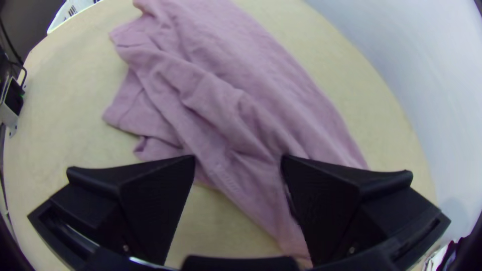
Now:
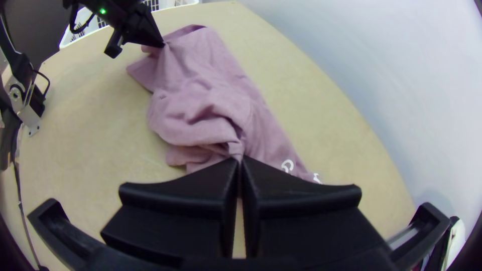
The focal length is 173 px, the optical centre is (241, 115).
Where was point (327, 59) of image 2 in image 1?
[361, 39]
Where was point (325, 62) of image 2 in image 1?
[358, 43]
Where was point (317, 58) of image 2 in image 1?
[349, 38]
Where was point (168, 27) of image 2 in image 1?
out of view
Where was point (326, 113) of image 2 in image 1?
[372, 107]
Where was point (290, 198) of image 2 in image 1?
on the gripper
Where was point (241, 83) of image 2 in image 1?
[267, 57]
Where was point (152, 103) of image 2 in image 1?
[128, 89]
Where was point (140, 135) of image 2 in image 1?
[113, 139]
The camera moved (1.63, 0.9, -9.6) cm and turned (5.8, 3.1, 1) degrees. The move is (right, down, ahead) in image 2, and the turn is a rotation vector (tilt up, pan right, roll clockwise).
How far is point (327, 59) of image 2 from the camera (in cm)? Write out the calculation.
In image 1: (361, 39)
Lens distortion: too large to triangulate
Estimated depth: about 43.6 cm
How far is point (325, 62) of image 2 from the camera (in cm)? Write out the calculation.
In image 1: (358, 43)
Lens distortion: too large to triangulate
Estimated depth: about 44.8 cm
